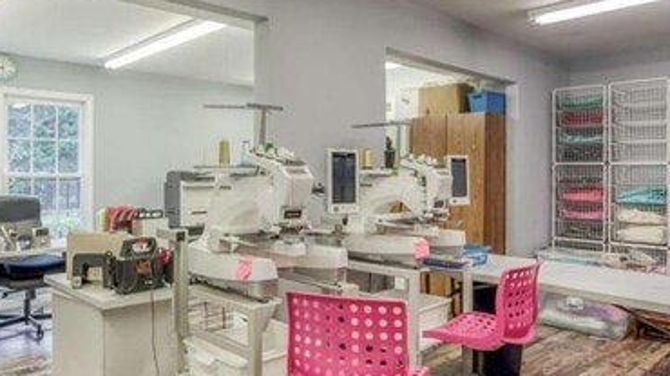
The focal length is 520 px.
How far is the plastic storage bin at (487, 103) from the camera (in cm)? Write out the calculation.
Endpoints: (467, 99), (506, 102)
True span ~ 36.8 cm
Apparent span = sqrt((506 - 467)**2 + (102 - 99)**2) = 39 px
Depth = focal length * true span / apparent span = 520 * 36.8 / 39 = 490.7 cm
